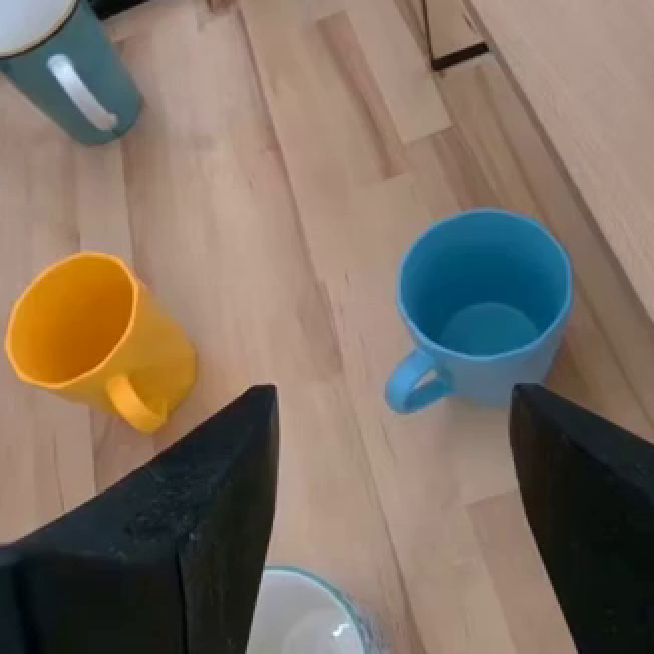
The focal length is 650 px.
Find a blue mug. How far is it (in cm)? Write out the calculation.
Position in the image: (486, 271)
Edge pixels: (472, 400), (494, 209)
Size in the image = √((494 - 472)² + (400 - 209)²) = 192 px
Actual size ≈ 10.6 cm
Distance from the camera = focal length · actual size / size in the image = 650 · 10.6 / 192 = 35.9 cm
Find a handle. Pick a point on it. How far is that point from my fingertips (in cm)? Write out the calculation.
Where the fingertips would meet: pixel (401, 411), depth ≈ 10.9 cm
Handle: pixel (101, 119), depth ≈ 55.3 cm
Forward = object depth - fingertip depth = 55.3 - 10.9 = 44.4 cm
Right of the fingertips ≈ -21.2 cm
Down from the fingertips ≈ -17.2 cm
Straight-line distance = √(forward² + right² + down²) = √(44.4² + (-21.2)² + (-17.2)²) = 52.1 cm
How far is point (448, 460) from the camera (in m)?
0.39
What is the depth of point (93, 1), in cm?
67.2
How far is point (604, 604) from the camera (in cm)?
7.7
